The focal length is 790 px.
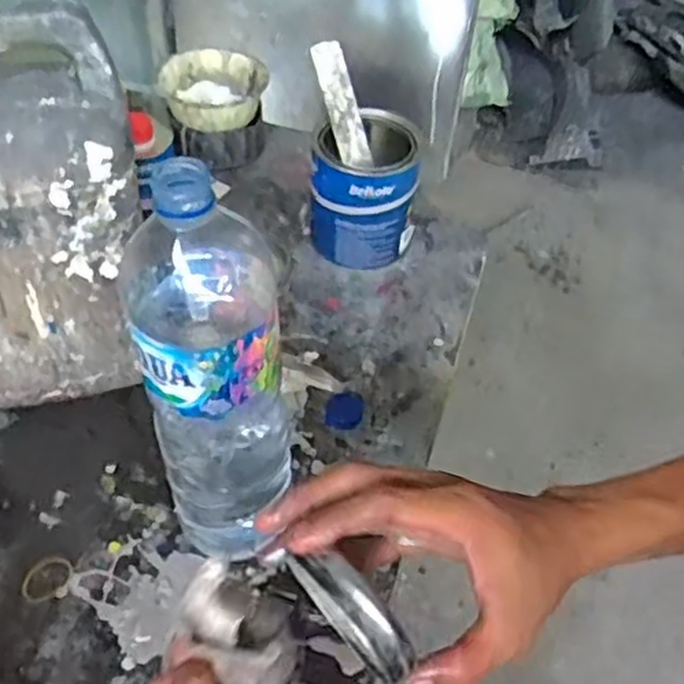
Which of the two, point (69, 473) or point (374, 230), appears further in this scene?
point (374, 230)

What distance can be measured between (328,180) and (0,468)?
380 millimetres

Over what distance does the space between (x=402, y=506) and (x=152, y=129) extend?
598 millimetres

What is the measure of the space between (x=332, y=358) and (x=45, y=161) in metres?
0.32

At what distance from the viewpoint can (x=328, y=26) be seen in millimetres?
1843

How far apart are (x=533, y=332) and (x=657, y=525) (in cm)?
182.8

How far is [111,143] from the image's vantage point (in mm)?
529

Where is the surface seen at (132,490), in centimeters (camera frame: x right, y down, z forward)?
(-16.7, 11.8, 64.2)

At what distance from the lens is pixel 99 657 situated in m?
0.55

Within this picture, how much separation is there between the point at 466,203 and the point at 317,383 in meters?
1.91

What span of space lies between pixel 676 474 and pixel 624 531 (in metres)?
0.05

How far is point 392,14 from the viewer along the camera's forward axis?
181.1 centimetres

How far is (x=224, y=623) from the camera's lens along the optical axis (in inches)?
12.57

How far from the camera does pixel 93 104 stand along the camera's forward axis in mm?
527

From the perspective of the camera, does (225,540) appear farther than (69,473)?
No

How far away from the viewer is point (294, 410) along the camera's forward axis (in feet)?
2.31

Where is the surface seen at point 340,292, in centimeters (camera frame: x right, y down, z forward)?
(-0.1, -5.1, 80.8)

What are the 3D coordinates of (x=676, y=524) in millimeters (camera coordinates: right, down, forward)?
(176, 96, 415)

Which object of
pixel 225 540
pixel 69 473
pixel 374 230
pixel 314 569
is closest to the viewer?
pixel 314 569

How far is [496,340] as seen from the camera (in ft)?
7.10

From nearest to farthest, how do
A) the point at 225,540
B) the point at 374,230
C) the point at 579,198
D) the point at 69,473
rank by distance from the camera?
the point at 225,540 < the point at 69,473 < the point at 374,230 < the point at 579,198

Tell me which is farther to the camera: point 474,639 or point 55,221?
point 55,221

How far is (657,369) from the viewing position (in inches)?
90.05
